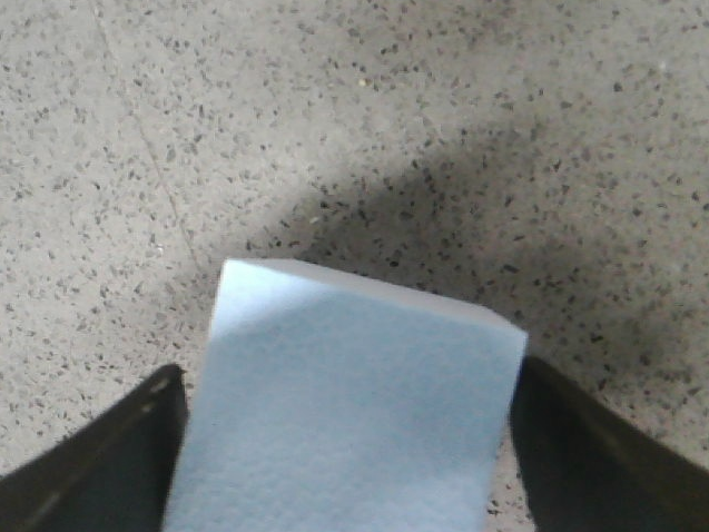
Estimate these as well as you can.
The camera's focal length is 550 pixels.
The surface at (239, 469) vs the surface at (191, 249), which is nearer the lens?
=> The surface at (239, 469)
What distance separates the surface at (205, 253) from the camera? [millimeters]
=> 170 millimetres
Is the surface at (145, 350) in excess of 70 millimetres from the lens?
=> Yes
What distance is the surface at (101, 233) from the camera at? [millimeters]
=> 174 millimetres
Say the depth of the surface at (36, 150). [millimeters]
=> 176 millimetres
